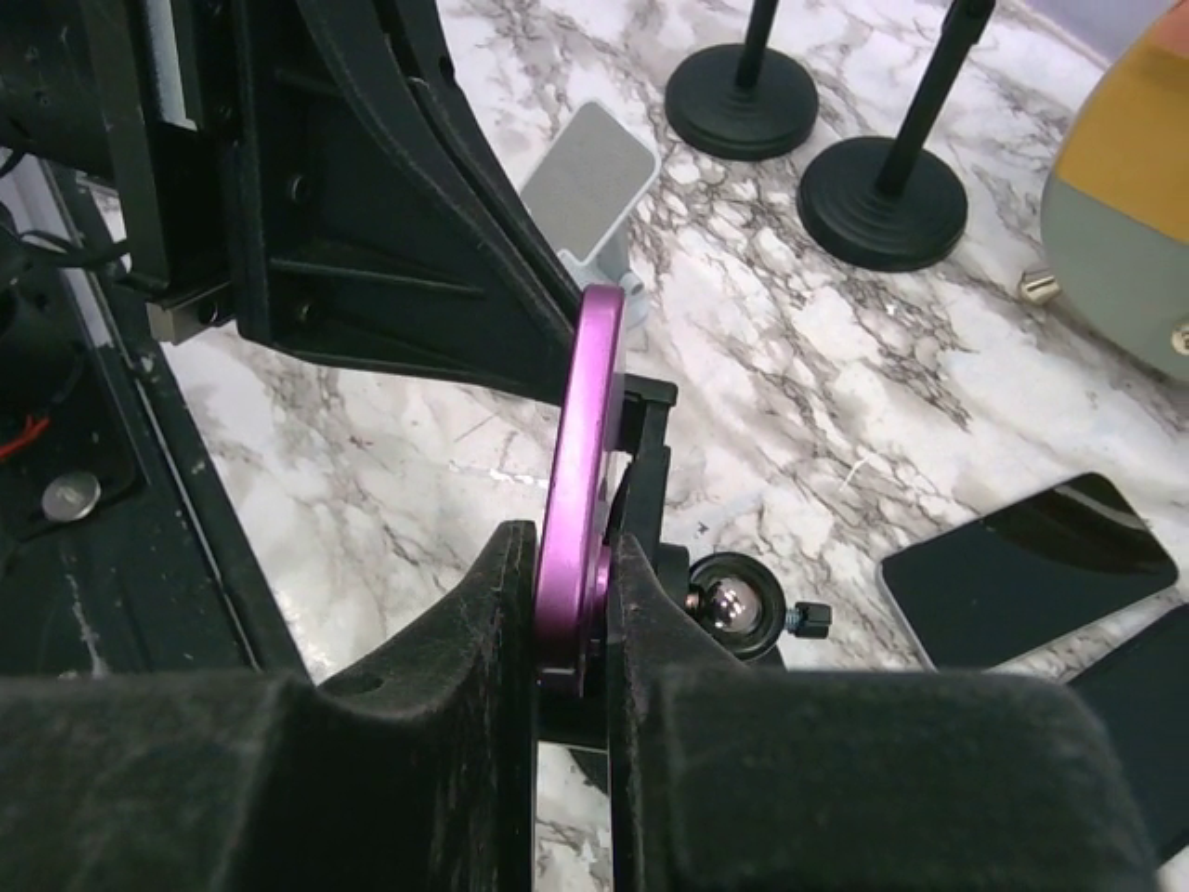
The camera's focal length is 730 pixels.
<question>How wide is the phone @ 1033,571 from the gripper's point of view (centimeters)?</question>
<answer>6.9 cm</answer>
